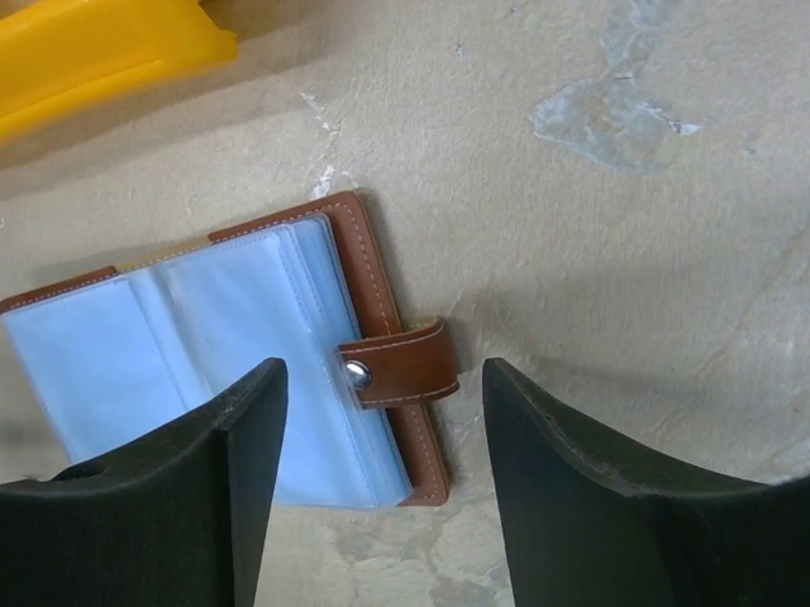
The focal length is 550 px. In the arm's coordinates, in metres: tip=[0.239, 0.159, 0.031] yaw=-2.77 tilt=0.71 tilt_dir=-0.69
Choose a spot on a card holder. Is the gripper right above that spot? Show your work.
Card holder: at (404, 357)
Spot straight below the gripper: (393, 360)
Offset right in the picture ≈ 0.003 m
Offset up in the picture ≈ 0.001 m
Picture right, in the arm's axes = (cos(yaw), sin(yaw)) = (cos(-2.77), sin(-2.77)) = (-0.932, -0.363)
Picture up, in the arm's axes = (-sin(yaw), cos(yaw)) = (0.363, -0.932)
Move = offset right * picture right + offset up * picture up = 0.003 * (-0.932, -0.363) + 0.001 * (0.363, -0.932) = (-0.002, -0.002) m
Target = tip + move = (0.239, 0.159) + (-0.002, -0.002) = (0.237, 0.157) m
Distance to move = sqrt((-0.002)^2 + (-0.002)^2) = 0.003 m
Lined up (within 0.02 m)? 0.003 < 0.02, so yes
